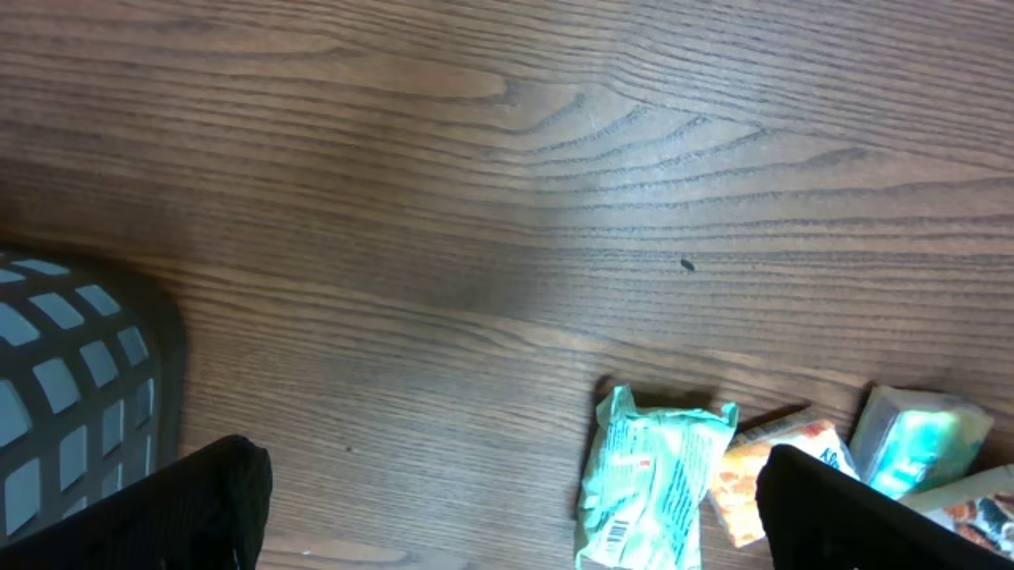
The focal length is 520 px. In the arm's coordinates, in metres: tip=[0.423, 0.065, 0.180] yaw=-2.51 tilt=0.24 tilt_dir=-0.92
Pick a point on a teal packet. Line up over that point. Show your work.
Teal packet: pixel (651, 477)
Going straight down, the gripper lands at: (509, 277)
Gap right in the picture ≈ 0.078 m
Gap up in the picture ≈ -0.104 m
Picture right, in the arm's axes = (cos(yaw), sin(yaw)) = (cos(-2.51), sin(-2.51)) = (-0.807, -0.590)
Picture up, in the arm's axes = (-sin(yaw), cos(yaw)) = (0.590, -0.807)
Move = gap right × picture right + gap up × picture up = 0.078 × (-0.807, -0.590) + (-0.104) × (0.590, -0.807) = (-0.124, 0.038) m
New position = tip + move = (0.423, 0.065) + (-0.124, 0.038) = (0.299, 0.103) m
Length of the move = √((-0.124)² + 0.038²) = 0.130 m
Already lined up (within 0.02 m)? 0.130 ≥ 0.02, so no
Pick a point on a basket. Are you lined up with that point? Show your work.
Basket: pixel (64, 379)
Going straight down, the gripper lands at: (509, 277)
Gap right in the picture ≈ -0.166 m
Gap up in the picture ≈ -0.022 m
Picture right, in the arm's axes = (cos(yaw), sin(yaw)) = (cos(-2.51), sin(-2.51)) = (-0.807, -0.590)
Picture up, in the arm's axes = (-sin(yaw), cos(yaw)) = (0.590, -0.807)
Move = gap right × picture right + gap up × picture up = -0.166 × (-0.807, -0.590) + (-0.022) × (0.590, -0.807) = (0.121, 0.116) m
New position = tip + move = (0.423, 0.065) + (0.121, 0.116) = (0.544, 0.181) m
Length of the move = √(0.121² + 0.116²) = 0.168 m
Lined up (within 0.02 m)? 0.168 ≥ 0.02, so no
